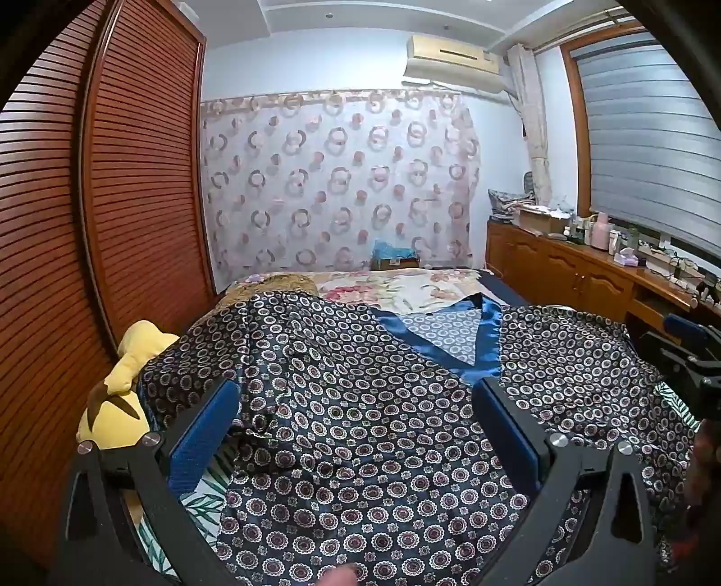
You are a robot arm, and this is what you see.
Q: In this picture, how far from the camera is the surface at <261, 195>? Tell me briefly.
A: The depth is 1.98 meters.
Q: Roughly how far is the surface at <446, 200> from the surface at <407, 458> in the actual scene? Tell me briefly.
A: Somewhere around 2.25 meters.
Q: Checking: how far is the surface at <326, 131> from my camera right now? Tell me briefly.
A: About 1.81 meters.
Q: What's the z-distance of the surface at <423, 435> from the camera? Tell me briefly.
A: The surface at <423, 435> sits about 0.23 meters away.
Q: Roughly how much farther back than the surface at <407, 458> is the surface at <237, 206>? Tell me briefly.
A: About 1.79 meters further away.
